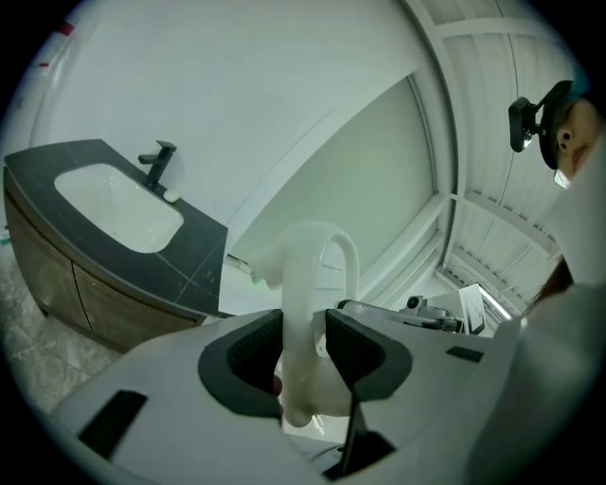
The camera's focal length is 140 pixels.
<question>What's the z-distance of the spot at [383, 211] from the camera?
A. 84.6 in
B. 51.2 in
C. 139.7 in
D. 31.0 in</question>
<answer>B</answer>
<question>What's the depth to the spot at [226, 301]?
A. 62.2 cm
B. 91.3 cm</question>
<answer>B</answer>
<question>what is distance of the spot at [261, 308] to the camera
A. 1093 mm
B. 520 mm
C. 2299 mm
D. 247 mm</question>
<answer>A</answer>
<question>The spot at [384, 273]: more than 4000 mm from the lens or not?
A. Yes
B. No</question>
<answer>B</answer>
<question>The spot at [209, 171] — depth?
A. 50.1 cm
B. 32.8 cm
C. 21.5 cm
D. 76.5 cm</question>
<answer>A</answer>
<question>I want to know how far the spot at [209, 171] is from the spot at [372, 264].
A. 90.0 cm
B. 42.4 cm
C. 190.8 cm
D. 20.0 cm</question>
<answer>C</answer>
